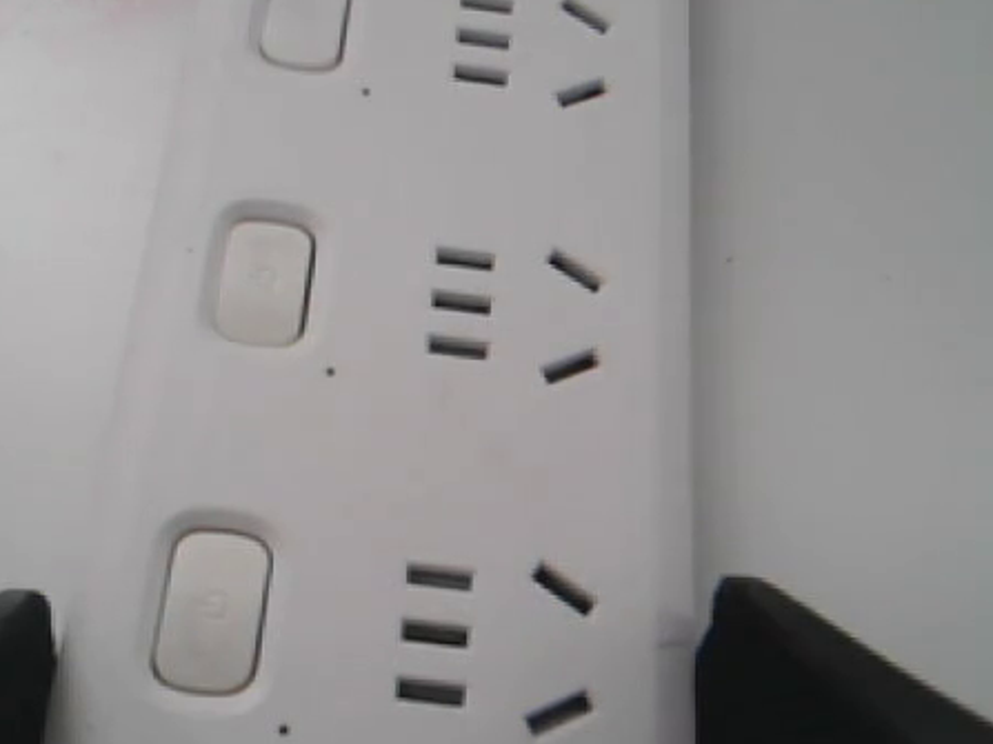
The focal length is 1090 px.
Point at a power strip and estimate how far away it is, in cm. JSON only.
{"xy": [374, 716], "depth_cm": 10.7}
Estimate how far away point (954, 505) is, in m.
0.165
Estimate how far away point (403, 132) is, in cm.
13.5
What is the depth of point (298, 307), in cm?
12.4
